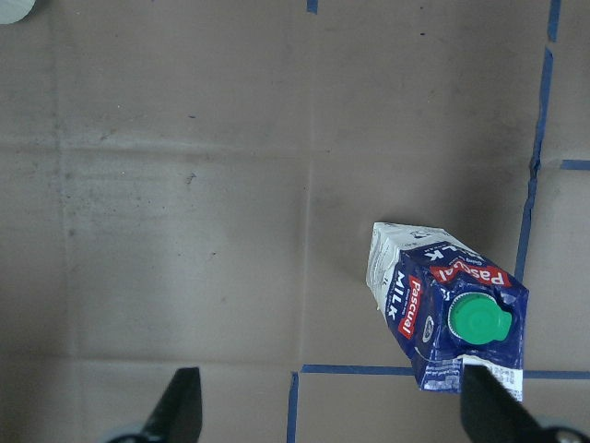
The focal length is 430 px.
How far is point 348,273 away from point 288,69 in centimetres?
21.9

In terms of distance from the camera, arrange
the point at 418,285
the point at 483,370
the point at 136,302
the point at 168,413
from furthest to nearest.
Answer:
the point at 136,302 → the point at 418,285 → the point at 483,370 → the point at 168,413

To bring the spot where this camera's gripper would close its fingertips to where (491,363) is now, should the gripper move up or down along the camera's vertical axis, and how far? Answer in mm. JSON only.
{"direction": "down", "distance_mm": 33}

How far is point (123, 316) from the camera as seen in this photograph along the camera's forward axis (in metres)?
0.468

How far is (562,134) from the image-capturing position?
437 mm

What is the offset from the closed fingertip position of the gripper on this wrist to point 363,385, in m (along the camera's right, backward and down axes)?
(0.065, -0.328, 0.127)

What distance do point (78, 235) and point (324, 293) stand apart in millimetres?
269

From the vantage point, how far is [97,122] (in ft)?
1.404

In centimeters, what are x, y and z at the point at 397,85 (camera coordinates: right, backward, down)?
(10.1, -42.5, -13.7)

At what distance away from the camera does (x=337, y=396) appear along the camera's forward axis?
49.1 centimetres

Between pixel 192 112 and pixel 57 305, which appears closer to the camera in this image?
pixel 192 112

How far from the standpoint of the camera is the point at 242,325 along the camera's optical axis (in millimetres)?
473

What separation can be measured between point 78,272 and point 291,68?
0.309m

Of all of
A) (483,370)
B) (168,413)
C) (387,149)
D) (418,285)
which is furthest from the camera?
(387,149)

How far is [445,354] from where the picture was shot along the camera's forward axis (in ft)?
0.898

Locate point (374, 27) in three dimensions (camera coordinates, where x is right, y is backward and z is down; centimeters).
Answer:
(7.6, -41.5, -19.0)

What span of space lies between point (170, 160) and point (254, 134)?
0.091m

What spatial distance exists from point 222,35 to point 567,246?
42.1 cm

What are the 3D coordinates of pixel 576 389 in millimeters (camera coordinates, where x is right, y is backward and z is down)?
(324, -492, 192)

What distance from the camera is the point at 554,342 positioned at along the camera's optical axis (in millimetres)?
481

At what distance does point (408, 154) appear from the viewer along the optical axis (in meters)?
0.439

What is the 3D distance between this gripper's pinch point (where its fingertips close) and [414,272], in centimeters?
17.1

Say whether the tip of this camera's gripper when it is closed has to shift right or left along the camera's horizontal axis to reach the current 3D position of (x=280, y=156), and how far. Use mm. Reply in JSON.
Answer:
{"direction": "left", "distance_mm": 28}

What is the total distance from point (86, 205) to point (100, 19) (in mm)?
182

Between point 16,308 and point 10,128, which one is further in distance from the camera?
point 16,308

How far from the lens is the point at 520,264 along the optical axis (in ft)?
1.520
